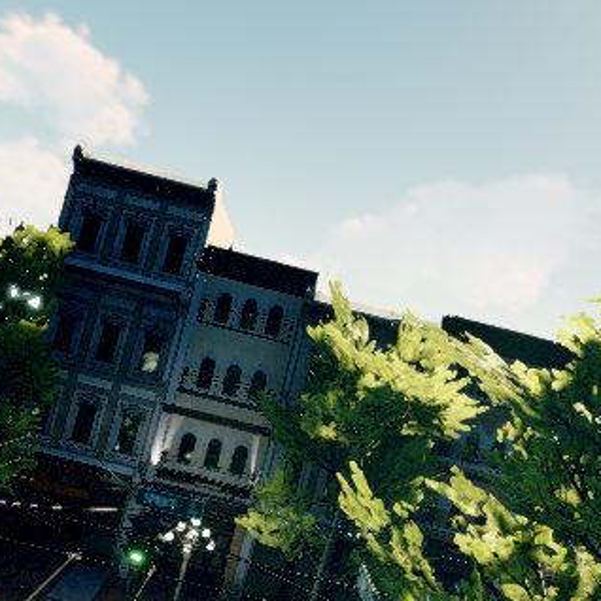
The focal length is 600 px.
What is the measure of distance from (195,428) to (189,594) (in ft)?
19.0

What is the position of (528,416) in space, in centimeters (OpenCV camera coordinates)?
(197, 102, 515)

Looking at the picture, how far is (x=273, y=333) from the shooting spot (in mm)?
22552

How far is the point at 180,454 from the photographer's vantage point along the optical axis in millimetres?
22034

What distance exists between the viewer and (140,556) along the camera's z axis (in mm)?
12012

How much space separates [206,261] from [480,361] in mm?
17104

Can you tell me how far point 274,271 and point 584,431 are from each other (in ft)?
56.0

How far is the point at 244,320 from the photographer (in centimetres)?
2256

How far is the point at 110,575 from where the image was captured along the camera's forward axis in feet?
68.5

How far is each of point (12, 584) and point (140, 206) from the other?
43.4ft

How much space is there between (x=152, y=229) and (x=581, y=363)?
18446mm

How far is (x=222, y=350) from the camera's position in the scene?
22258mm

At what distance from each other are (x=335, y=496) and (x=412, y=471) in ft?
12.9

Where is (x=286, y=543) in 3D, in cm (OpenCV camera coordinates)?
(-37, 659, 1597)

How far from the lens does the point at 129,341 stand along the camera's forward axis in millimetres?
22232

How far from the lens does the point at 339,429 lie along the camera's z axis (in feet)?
55.4

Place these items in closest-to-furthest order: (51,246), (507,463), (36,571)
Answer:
1. (507,463)
2. (51,246)
3. (36,571)

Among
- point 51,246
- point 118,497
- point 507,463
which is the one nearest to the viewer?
point 507,463

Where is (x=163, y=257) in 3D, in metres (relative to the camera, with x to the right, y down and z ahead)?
(-5.03, -1.48, 22.40)

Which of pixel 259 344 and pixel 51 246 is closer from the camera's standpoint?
pixel 51 246

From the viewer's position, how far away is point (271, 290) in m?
22.5

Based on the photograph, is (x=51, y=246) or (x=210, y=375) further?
(x=210, y=375)

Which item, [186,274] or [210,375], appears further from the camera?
[186,274]
